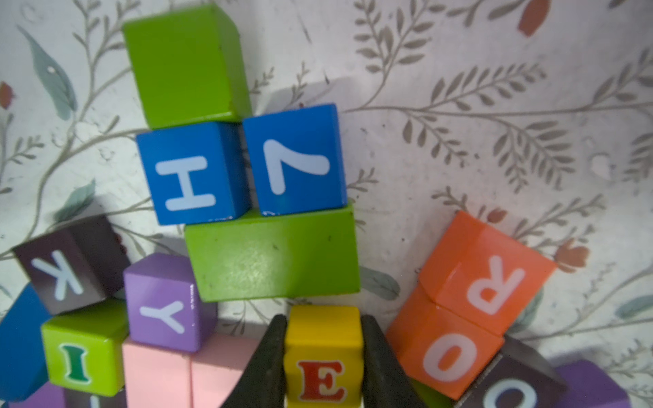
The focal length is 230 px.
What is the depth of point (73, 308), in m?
0.092
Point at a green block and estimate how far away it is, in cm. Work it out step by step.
Location: (257, 257)
Edge pixels: (190, 257), (356, 248)
Size in pixels = √((356 − 190)² + (257 − 248)²) = 166 px
Actual size ≈ 5.9 cm
Distance = focal length × actual size / size in pixels = 230 × 5.9 / 166 = 8.2 cm
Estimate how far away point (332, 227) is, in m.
0.075
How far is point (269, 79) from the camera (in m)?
0.081
